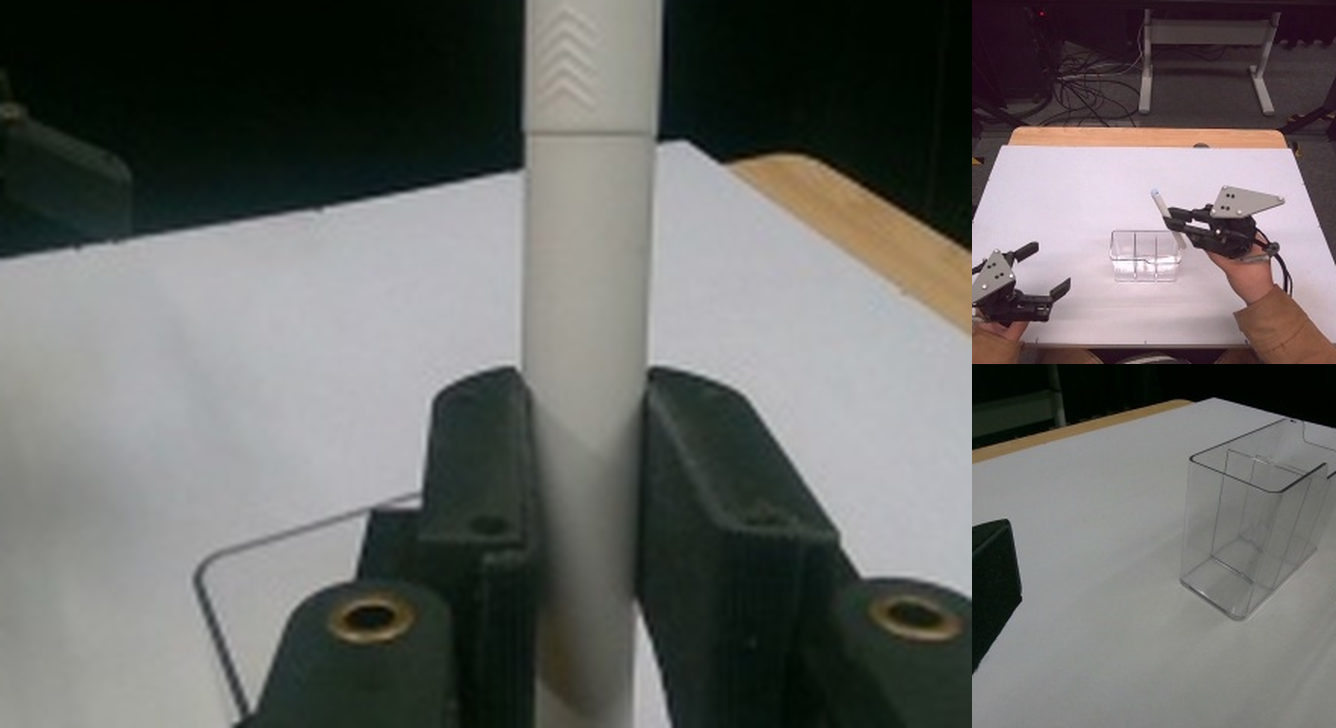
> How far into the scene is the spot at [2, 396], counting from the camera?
About 0.425 m.
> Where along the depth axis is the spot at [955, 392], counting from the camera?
Its depth is about 0.465 m.
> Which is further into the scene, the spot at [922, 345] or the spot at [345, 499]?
I think the spot at [922, 345].
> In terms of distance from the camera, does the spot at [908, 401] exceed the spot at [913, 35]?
no
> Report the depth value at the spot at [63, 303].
The depth is 0.486 m.
